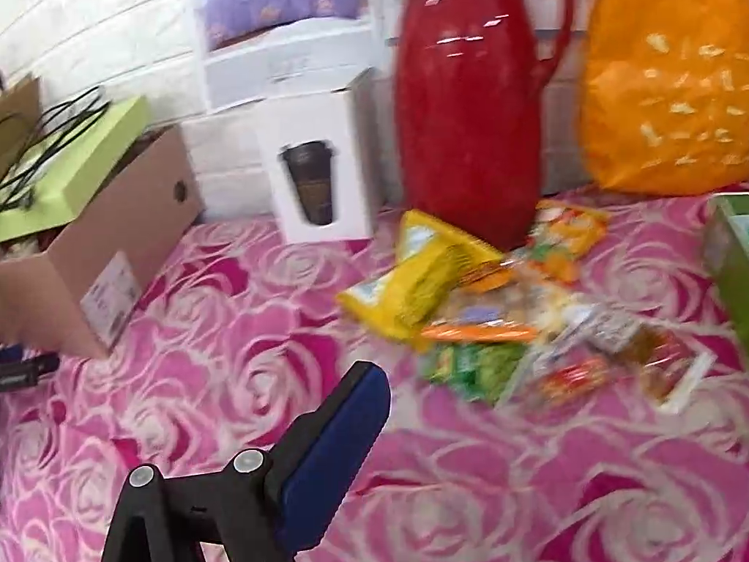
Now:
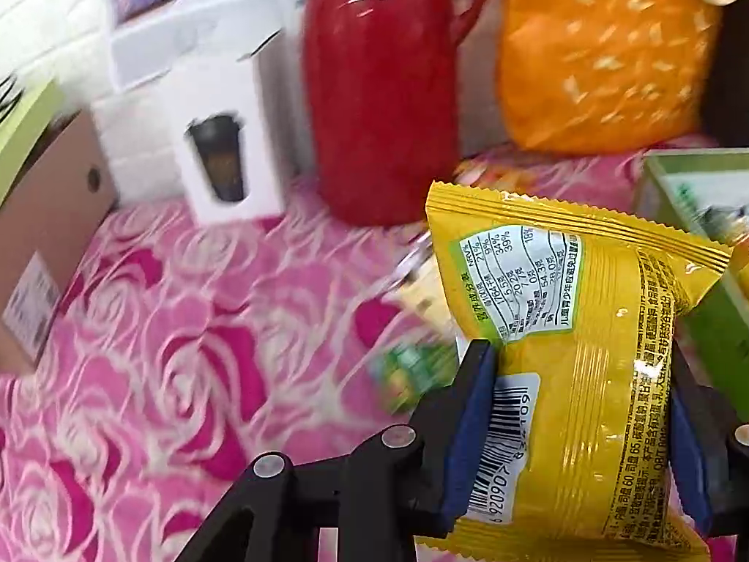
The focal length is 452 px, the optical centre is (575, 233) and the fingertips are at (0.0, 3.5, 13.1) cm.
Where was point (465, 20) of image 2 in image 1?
[547, 65]
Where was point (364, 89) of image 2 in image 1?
[453, 127]
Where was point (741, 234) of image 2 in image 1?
out of view
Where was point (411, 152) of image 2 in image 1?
[497, 188]
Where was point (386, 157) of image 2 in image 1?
[473, 191]
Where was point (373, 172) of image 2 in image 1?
[459, 205]
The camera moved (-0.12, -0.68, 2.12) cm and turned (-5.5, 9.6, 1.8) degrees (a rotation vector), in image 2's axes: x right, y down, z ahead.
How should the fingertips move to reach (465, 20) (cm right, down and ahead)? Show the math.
Match in image 1: (547, 65)
Lens distortion: too large to triangulate
Estimated depth ~ 28.7 cm
Right of the camera ~ -7.7 cm
Down from the camera ~ -15.0 cm
From the fingertips = (right, down, depth) - fingertips = (-7.7, -15.0, 28.7) - (0.0, 3.5, 13.1) = (-7.7, -18.5, 15.6) cm
Would the fingertips close on that exact spot? no
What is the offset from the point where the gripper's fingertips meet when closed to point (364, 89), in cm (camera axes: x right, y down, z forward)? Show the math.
Match in image 1: (453, 127)
Lens distortion: too large to triangulate
Estimated depth ~ 29.3 cm
Right of the camera ~ -15.4 cm
Down from the camera ~ -10.5 cm
From the fingertips = (right, down, depth) - fingertips = (-15.4, -10.5, 29.3) - (0.0, 3.5, 13.1) = (-15.4, -14.0, 16.2) cm
Would the fingertips close on that exact spot? no
